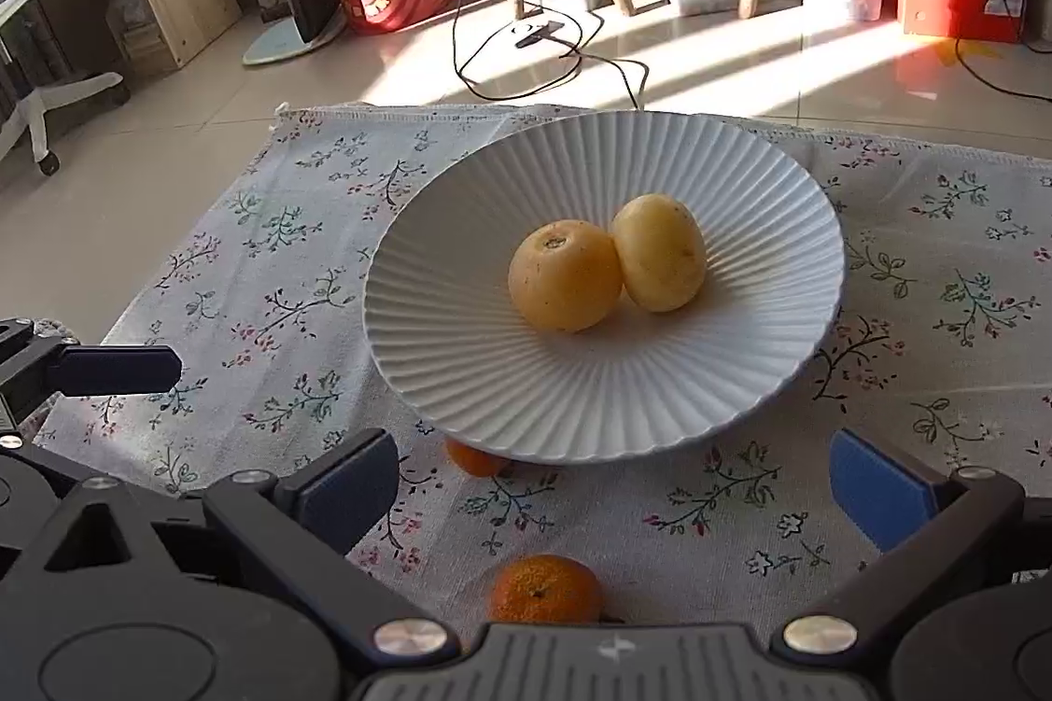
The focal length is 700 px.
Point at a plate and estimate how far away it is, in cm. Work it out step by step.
Pixel: (643, 382)
Endpoints: (364, 304), (844, 269)
Apparent span = √((844 − 364)² + (304 − 269)²) = 481 px
True span ≈ 20.5 cm
Distance = focal length × true span / apparent span = 700 × 20.5 / 481 = 29.8 cm
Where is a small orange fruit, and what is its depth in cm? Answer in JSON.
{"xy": [544, 588], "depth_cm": 21.0}
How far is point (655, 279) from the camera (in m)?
0.29
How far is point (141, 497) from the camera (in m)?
0.07
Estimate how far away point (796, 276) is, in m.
0.29
